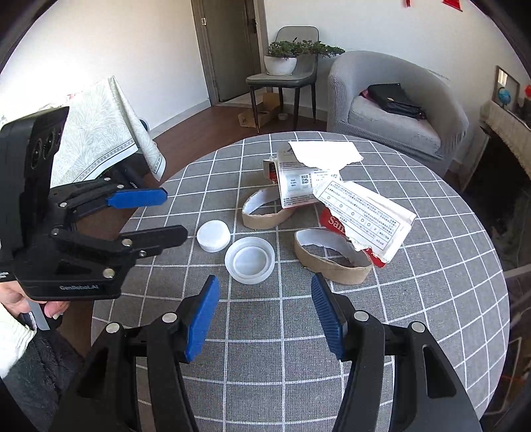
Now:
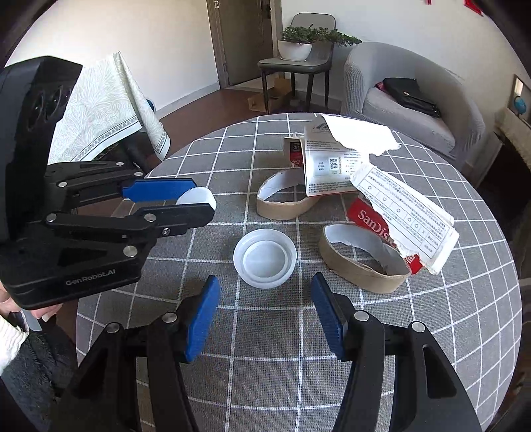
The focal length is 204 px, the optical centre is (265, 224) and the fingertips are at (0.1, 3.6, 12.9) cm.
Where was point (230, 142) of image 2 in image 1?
[220, 164]
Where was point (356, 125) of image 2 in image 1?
[320, 146]
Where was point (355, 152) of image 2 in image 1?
[318, 169]
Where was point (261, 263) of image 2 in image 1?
[247, 264]
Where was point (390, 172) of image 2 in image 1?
[359, 180]
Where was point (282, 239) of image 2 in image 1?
[264, 244]
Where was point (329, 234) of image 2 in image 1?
[300, 238]
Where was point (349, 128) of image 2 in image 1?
[314, 149]
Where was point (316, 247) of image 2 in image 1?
[292, 249]
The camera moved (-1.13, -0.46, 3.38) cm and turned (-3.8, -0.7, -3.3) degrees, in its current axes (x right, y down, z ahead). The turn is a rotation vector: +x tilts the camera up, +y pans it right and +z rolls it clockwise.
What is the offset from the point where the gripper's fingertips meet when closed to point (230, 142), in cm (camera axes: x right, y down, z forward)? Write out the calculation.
Match in image 1: (220, 164)
Lens distortion: small
With the camera's turn undone = (220, 164) rotated by (3.8, 0.7, 3.3) degrees = (226, 147)
Parallax in y = 147 - 142 = 5 px, too small to triangulate
Estimated depth ≈ 22.6 cm
Right of the camera ≈ -4.1 cm
Down from the camera ≈ -9.7 cm
Offset = (right, down, depth) - fingertips = (-4.1, -9.7, 22.6) - (0.1, 3.6, 12.9) = (-4.2, -13.3, 9.7) cm
If I closed now, would that point be between the fingertips? no
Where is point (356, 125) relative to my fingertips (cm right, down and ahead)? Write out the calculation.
Match in image 1: (320, 146)
Lens distortion: too large to triangulate
Estimated depth ≈ 11.7 cm
Right of the camera ≈ 6.2 cm
Down from the camera ≈ -6.7 cm
Offset = (right, down, depth) - fingertips = (6.2, -6.7, 11.7) - (0.1, 3.6, 12.9) = (6.1, -10.3, -1.2) cm
If I closed now, would that point be between the fingertips? no
